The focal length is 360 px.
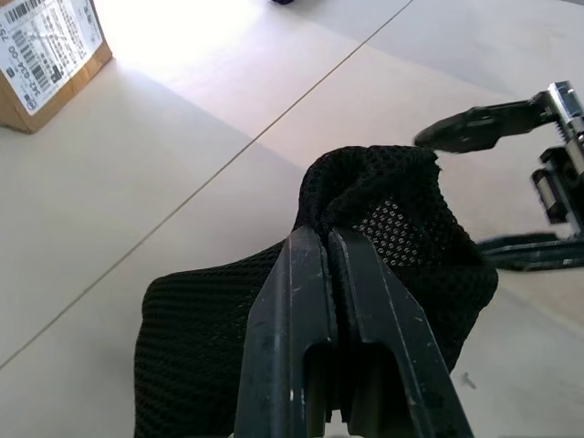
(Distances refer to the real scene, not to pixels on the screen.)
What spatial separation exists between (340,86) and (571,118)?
20.5 cm

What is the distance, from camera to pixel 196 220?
0.800 ft

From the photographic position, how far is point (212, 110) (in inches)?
12.52

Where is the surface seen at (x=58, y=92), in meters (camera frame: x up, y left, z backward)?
(0.108, 0.198, -0.301)

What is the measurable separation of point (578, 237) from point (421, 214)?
0.315 feet

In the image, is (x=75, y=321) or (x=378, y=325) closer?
(x=378, y=325)

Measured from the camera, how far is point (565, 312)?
209mm

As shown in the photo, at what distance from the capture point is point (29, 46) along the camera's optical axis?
10.44 inches

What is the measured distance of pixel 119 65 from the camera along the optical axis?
35.1cm

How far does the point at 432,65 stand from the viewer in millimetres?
355

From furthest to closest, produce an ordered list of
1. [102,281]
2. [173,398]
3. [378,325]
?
1. [102,281]
2. [173,398]
3. [378,325]

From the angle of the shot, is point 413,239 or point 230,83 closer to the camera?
point 413,239

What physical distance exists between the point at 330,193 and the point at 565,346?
0.183m

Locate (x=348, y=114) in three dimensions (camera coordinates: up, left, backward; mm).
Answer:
(93, -49, -315)

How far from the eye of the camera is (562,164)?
0.178 meters

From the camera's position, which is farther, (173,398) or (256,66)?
(256,66)

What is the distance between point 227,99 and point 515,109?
23.3cm

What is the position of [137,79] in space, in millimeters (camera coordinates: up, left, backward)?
(133, 146, -337)

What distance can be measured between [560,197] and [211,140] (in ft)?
0.785

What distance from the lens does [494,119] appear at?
0.628 feet

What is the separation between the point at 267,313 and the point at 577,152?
0.178 meters

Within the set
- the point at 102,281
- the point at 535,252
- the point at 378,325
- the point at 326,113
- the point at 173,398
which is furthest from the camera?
the point at 326,113

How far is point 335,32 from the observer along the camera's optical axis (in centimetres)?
39.1
